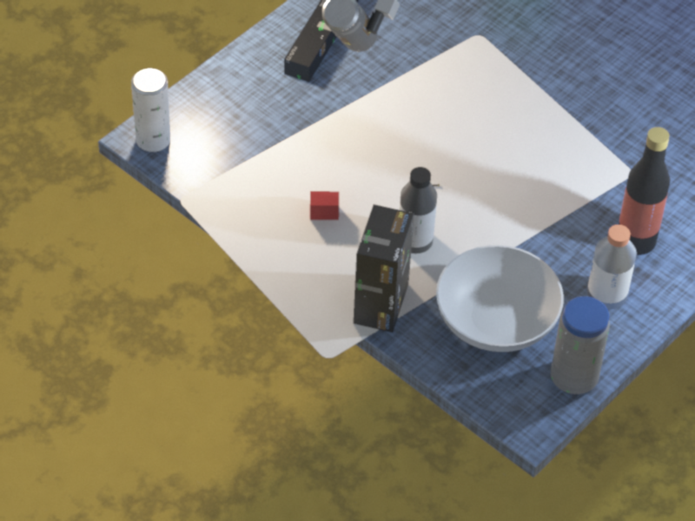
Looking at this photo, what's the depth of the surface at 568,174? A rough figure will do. 3.2 m
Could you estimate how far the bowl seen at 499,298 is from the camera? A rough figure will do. 3.0 m
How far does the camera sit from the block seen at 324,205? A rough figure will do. 3.1 m
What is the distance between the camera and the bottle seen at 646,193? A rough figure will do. 3.0 m
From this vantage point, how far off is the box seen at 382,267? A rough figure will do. 2.9 m
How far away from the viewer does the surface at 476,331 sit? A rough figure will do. 3.0 m
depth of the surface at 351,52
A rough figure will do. 3.3 m
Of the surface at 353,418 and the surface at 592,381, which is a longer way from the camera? the surface at 353,418
